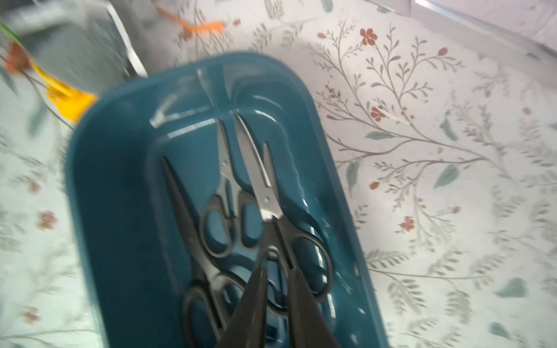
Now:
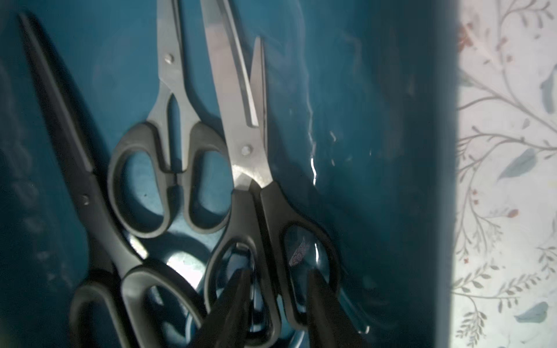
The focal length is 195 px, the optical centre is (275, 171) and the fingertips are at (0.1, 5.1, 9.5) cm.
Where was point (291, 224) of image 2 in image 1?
[297, 237]
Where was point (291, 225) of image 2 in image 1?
[298, 238]
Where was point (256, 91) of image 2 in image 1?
[267, 168]
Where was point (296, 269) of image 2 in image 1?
[307, 267]
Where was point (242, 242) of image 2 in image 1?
[271, 250]
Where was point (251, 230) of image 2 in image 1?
[275, 243]
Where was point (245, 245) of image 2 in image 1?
[273, 253]
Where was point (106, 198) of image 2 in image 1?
[200, 237]
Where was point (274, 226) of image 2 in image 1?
[287, 239]
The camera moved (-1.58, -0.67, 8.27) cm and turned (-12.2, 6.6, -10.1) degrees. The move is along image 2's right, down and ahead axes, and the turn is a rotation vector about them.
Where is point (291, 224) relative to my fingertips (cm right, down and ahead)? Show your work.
In image 1: (297, 237)
Lens distortion: small, but non-square pixels can throw off triangulation
Depth by eye ≈ 10.5 cm
Right of the camera ≈ 0.8 cm
Down from the camera ≈ 2.7 cm
Offset = (right, down, depth) − fingertips = (0.8, 2.7, 10.5) − (0.1, 5.1, 9.5) = (0.7, -2.4, 1.0) cm
Would closing now pinch that exact spot? no
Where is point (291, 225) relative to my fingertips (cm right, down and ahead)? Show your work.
In image 1: (298, 238)
Lens distortion: small, but non-square pixels can throw off triangulation
Depth by eye ≈ 10.5 cm
Right of the camera ≈ 0.9 cm
Down from the camera ≈ 2.7 cm
Offset = (right, down, depth) − fingertips = (0.9, 2.7, 10.5) − (0.1, 5.1, 9.5) = (0.8, -2.4, 1.0) cm
Would closing now pinch that exact spot? no
